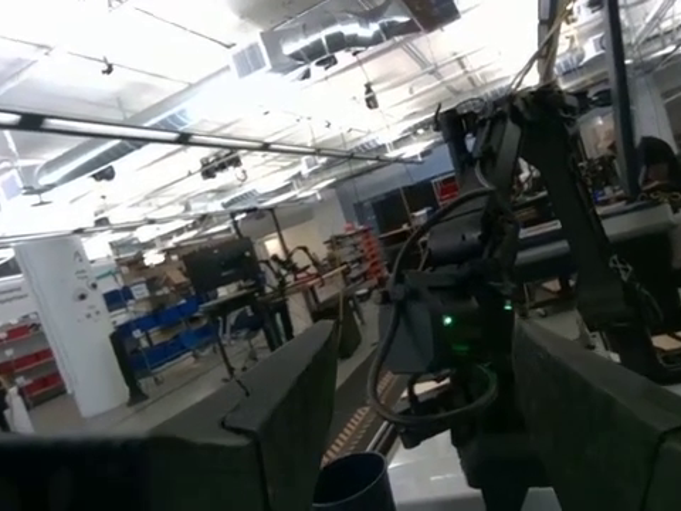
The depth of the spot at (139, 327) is 5.6 metres.
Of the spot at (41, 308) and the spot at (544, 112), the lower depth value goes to the spot at (544, 112).
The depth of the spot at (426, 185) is 5.6 metres.
